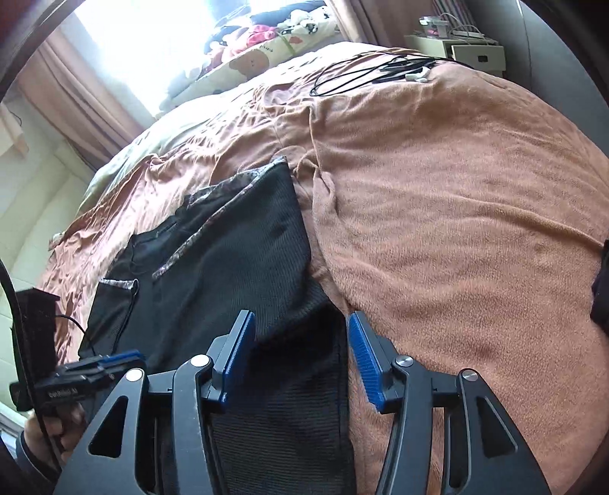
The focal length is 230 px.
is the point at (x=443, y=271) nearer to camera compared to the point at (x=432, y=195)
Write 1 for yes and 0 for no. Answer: 1
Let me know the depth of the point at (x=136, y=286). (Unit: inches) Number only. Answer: 12.5
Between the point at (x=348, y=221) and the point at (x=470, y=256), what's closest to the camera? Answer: point at (x=470, y=256)
